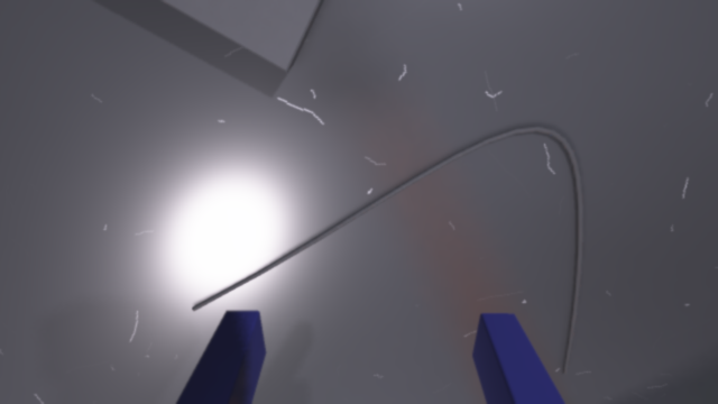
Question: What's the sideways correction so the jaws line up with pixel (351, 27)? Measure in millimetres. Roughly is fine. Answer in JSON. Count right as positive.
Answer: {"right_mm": -8}

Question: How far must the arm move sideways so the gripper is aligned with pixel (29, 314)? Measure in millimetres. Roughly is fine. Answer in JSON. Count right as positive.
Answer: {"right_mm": -218}

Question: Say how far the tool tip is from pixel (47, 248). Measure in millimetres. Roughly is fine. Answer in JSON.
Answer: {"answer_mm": 231}

